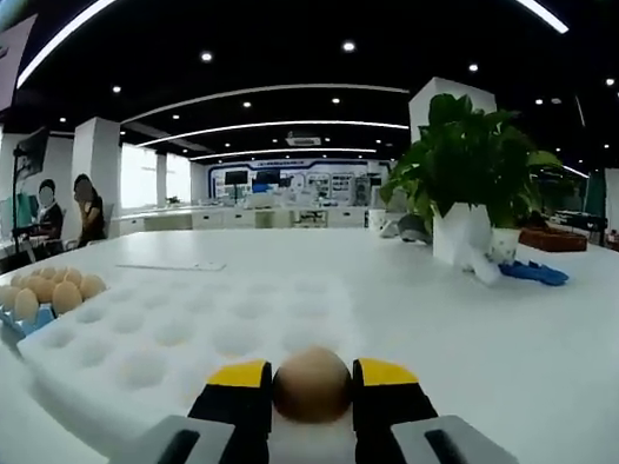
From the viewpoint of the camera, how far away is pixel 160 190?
5.452 m

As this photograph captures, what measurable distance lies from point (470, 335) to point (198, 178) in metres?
6.697

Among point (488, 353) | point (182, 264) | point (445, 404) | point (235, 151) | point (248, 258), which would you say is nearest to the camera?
point (445, 404)

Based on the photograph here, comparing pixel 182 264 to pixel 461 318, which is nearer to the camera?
pixel 461 318

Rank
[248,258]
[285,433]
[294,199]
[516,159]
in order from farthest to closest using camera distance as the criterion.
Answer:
[294,199], [248,258], [516,159], [285,433]

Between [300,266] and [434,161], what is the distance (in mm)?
314

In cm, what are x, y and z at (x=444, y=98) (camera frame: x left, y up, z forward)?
(-25.3, 25.8, 37.2)

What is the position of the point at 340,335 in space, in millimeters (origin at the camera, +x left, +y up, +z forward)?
(-24, -78, 177)

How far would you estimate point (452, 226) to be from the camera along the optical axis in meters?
0.420

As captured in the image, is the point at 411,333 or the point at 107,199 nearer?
the point at 411,333

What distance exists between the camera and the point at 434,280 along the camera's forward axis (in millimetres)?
370

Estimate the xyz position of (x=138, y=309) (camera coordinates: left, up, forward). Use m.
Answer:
(0.172, -0.075, 0.197)

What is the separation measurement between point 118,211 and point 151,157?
7.017 ft

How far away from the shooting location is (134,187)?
190.66 inches

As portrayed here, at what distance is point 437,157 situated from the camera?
35.7 cm

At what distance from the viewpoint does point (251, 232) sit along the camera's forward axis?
101.7 centimetres

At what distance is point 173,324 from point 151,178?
674.3cm

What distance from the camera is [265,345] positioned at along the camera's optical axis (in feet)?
0.521

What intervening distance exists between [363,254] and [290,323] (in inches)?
15.96

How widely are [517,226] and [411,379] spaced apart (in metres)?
0.474

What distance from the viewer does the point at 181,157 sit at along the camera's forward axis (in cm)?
576.3

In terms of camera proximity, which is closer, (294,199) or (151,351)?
(151,351)

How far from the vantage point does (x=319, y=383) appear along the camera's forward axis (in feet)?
0.289
